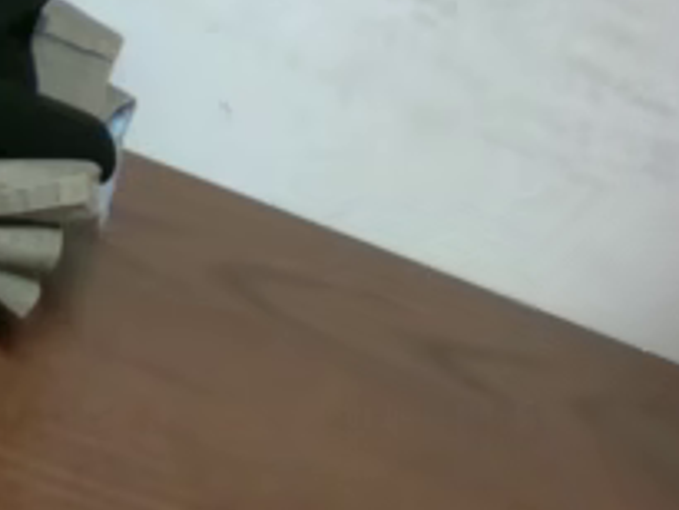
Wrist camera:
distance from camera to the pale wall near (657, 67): 60 centimeters.
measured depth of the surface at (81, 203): 36 centimeters.
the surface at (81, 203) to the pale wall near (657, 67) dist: 37 centimeters.
